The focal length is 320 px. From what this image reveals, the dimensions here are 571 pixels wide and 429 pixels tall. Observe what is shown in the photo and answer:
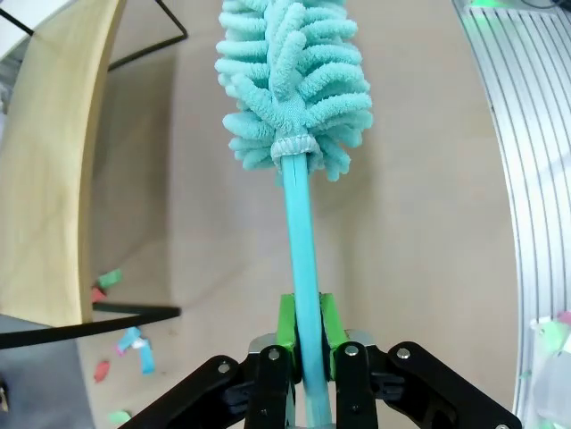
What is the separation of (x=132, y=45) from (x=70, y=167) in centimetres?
34.5

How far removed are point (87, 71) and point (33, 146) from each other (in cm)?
10.2

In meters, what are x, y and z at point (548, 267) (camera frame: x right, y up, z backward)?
(0.416, -0.076, -0.397)

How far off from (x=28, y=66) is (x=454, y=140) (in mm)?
552

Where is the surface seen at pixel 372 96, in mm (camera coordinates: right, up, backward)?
(98, 145, -354)

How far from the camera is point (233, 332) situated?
355 mm

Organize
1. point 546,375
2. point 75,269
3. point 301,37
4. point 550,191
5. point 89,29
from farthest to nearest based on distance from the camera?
point 550,191, point 546,375, point 89,29, point 75,269, point 301,37

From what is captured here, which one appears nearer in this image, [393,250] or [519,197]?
[393,250]

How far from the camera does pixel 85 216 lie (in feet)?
0.785

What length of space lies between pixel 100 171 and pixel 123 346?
10.29 inches

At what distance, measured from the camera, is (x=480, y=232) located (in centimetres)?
30.7

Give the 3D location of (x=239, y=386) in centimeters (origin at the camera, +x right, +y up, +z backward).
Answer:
(-1.7, -5.5, -9.8)

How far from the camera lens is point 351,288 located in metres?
0.332

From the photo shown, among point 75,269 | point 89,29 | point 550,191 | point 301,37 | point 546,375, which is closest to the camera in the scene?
point 301,37

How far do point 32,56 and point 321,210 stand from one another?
445 millimetres

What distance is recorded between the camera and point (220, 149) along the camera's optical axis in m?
0.388

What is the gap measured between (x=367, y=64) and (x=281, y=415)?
15.19 inches

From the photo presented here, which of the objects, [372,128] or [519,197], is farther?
[519,197]

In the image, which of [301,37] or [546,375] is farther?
[546,375]

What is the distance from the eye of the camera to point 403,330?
0.313 metres

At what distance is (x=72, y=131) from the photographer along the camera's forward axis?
0.248 m

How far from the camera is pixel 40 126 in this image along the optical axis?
0.266 m

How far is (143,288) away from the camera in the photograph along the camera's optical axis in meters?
0.390
